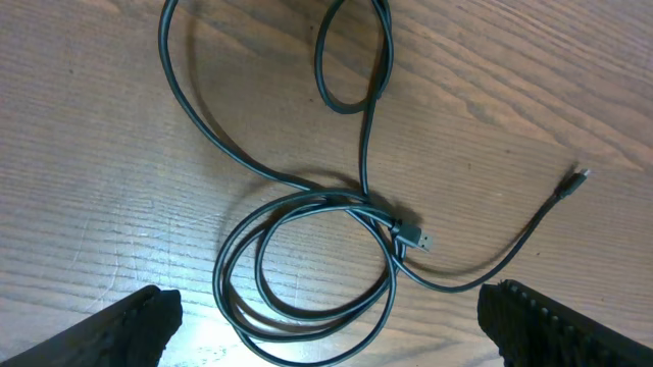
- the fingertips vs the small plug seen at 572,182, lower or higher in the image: Lower
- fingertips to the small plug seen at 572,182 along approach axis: 18.9 cm
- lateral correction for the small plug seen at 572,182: Right
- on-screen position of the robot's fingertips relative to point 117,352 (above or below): Above
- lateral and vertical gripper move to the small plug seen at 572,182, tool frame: Right by 21.4 cm / down by 5.3 cm
